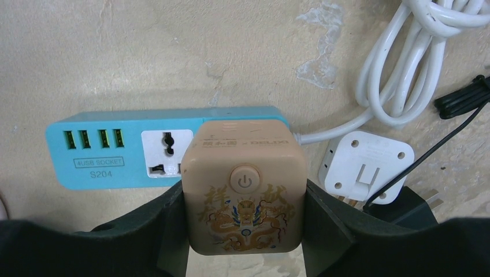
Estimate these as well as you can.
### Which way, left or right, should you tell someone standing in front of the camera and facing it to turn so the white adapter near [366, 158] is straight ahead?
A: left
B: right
A

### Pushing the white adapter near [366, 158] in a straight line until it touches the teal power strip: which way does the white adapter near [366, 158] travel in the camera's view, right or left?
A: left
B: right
A

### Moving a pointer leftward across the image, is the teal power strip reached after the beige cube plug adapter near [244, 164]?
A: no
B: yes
B

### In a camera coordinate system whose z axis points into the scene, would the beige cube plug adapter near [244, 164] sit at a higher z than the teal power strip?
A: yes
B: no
B

